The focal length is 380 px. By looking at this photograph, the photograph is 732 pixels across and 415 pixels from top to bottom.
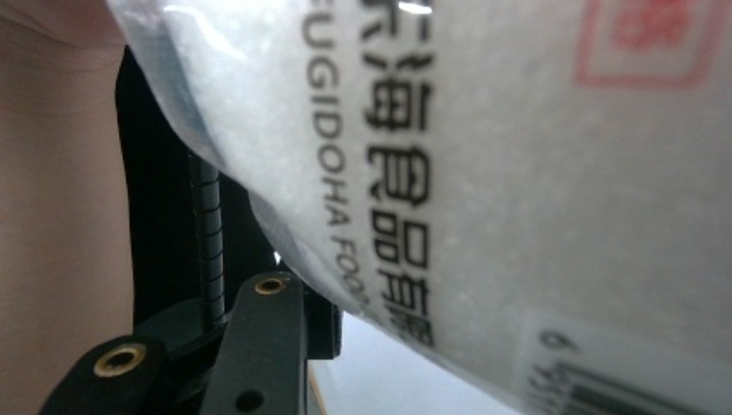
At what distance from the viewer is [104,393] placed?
62 mm

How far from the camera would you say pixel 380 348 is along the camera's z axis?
0.872 feet

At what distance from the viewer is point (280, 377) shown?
6.4 cm

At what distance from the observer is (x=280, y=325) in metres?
0.08

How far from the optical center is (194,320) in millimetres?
269

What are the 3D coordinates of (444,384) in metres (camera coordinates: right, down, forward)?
(0.048, 0.107, 0.226)

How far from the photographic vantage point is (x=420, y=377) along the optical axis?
0.24 meters

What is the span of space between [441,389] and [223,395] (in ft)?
0.64

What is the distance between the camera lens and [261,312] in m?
0.08

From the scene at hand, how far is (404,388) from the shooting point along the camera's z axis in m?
0.24

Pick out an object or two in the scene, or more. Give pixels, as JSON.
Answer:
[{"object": "bag", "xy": [518, 173]}]

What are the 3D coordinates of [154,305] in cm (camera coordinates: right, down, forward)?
(-16.6, 7.7, 29.3)
